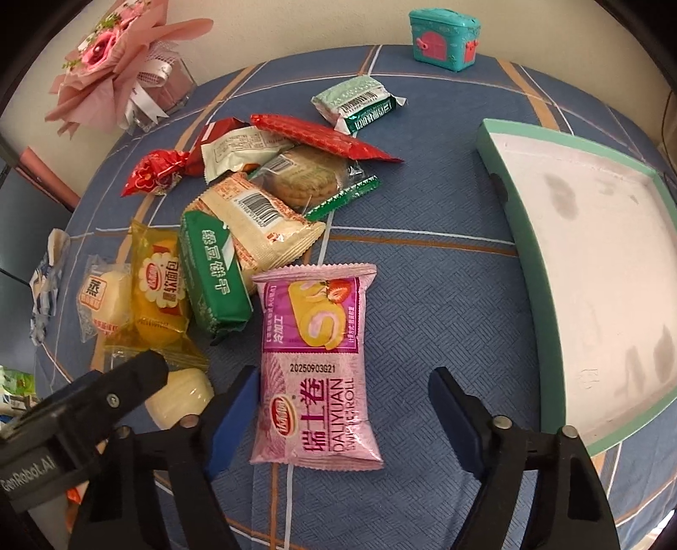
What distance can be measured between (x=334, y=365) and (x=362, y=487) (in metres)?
0.075

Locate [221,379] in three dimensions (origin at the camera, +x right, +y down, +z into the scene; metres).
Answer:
(-0.077, 0.052, 0.146)

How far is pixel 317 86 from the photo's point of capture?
22.6cm

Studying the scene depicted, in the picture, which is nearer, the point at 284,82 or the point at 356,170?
the point at 356,170

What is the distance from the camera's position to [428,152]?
0.172m

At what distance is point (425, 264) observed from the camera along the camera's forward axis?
0.147 metres

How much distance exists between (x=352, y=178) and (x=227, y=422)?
15.5cm

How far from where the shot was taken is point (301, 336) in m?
0.112

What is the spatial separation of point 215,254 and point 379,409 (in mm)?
120

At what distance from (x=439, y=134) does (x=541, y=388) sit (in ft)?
0.666

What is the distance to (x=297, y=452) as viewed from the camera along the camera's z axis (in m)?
0.100

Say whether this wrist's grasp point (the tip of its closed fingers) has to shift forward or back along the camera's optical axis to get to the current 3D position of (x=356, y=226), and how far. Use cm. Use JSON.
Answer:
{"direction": "forward", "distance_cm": 3.3}

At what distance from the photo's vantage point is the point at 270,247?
144 millimetres

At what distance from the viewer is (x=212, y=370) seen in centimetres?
14.9

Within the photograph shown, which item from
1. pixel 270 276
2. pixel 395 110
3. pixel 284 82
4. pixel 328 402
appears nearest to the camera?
pixel 328 402

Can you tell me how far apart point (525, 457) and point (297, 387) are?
0.301 feet

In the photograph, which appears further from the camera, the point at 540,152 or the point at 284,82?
the point at 284,82

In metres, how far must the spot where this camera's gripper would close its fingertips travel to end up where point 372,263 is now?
0.064

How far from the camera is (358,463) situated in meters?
0.102

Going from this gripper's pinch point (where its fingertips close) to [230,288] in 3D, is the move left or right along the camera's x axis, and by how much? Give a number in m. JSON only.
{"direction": "left", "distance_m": 0.060}

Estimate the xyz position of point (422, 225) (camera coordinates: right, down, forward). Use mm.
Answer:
(50, -46, 155)

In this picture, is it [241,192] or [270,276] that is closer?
[270,276]

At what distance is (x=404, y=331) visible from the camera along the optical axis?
138mm

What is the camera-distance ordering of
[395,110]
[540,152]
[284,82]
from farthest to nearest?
1. [284,82]
2. [395,110]
3. [540,152]

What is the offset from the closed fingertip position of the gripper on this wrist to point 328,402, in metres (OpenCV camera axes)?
(-0.007, 0.008, -0.025)

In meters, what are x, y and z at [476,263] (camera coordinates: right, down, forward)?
(0.080, -0.021, 0.142)

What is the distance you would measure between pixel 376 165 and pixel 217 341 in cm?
16.4
